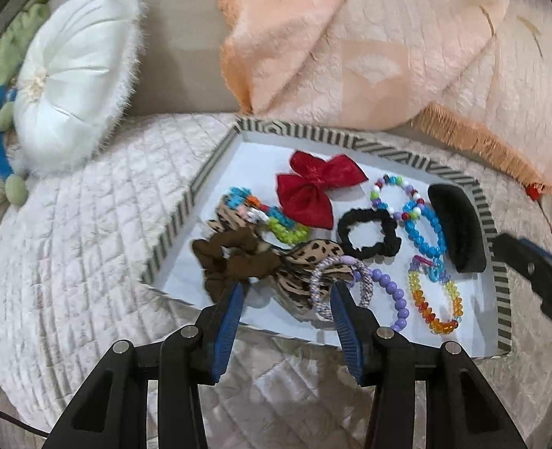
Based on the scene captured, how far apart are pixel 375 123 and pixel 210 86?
0.945 feet

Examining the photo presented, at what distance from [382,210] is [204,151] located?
0.23 metres

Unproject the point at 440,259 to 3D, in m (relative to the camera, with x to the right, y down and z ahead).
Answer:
(0.169, 0.035, 0.201)

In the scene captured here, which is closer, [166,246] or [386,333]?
[386,333]

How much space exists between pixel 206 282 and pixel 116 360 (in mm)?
117

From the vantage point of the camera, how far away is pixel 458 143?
0.939ft

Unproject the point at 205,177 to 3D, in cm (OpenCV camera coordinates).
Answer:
(-7.2, -4.7, 23.1)

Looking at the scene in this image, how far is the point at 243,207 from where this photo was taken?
20.7cm

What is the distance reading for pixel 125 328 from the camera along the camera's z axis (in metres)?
0.17

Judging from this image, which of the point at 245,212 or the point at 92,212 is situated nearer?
the point at 245,212

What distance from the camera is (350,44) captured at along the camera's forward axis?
245 mm

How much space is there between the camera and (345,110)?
0.31 meters

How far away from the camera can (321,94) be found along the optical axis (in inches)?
12.06

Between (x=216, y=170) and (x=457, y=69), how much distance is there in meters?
0.35

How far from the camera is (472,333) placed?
15.3 cm

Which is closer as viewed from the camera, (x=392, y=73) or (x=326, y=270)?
(x=326, y=270)

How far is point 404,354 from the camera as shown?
6.1 centimetres

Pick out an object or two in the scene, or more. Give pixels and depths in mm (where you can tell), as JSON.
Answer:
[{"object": "leopard-print bow", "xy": [300, 272], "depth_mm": 167}, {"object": "round white cushion", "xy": [73, 79]}, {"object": "purple bead bracelet", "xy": [393, 295]}, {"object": "blue-and-green toy", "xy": [0, 150]}, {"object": "woven lilac hair tie", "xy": [327, 284]}, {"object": "multicolour bead bracelet", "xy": [397, 195]}]
